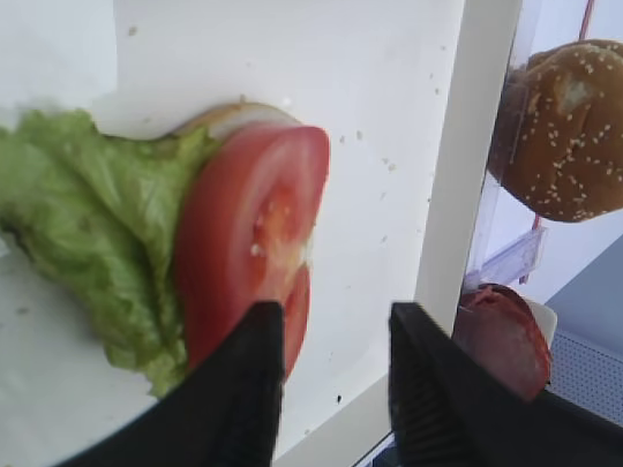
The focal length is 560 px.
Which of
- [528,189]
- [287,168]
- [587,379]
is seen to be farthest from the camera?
[587,379]

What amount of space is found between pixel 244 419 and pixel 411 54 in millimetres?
203

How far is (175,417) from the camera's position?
0.250 feet

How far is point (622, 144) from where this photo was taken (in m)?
0.26

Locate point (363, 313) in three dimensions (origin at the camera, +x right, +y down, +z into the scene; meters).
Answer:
(0.027, 0.041, 0.293)

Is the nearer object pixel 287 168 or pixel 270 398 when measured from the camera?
pixel 270 398

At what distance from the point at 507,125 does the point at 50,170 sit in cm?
22.4

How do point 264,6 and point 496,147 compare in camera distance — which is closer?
point 264,6

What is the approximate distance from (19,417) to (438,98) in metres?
0.22

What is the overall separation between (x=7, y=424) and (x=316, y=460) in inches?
6.34

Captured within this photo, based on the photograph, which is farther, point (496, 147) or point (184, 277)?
point (496, 147)

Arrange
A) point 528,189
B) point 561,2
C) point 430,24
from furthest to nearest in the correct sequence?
point 561,2 → point 528,189 → point 430,24

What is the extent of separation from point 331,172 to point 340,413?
14.4 cm

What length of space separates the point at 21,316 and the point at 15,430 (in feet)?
0.12

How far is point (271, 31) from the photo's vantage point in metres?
0.18

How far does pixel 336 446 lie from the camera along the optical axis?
29.4 centimetres

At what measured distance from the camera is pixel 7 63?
0.13m

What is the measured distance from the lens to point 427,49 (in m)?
0.26

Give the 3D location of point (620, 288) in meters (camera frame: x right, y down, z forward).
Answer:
(1.071, 0.192, 1.945)

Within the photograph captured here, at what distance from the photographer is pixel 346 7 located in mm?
205

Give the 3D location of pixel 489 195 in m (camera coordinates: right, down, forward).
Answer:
(0.096, -0.020, 0.300)

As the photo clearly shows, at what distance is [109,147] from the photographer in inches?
5.47

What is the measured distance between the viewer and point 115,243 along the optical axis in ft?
0.47
